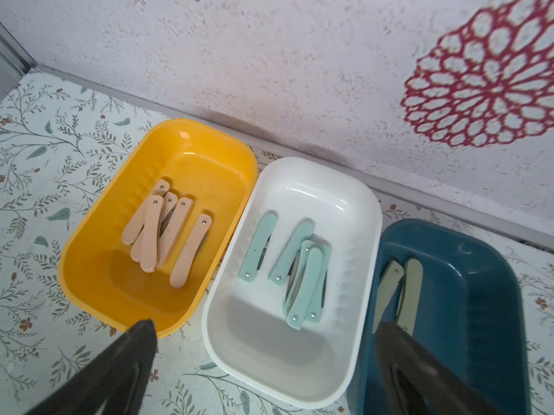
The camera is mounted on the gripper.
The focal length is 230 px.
Quick sanity check: the point at (118, 353) more than 5 cm out from the camera?
yes
in the picture how much farther away the point at (154, 82) is than the point at (180, 344)
Reply in plain English.
About 10.1 cm.
camera to the point at (447, 150) distance pls
Reply in plain English.
About 34.3 cm.
Would you say the point at (195, 302) or the point at (91, 54) is farther from the camera? Reply in plain English.
The point at (91, 54) lies farther out.
In this picture, how far from the camera is the point at (115, 210)? Reply in plain English.
About 30.1 cm.
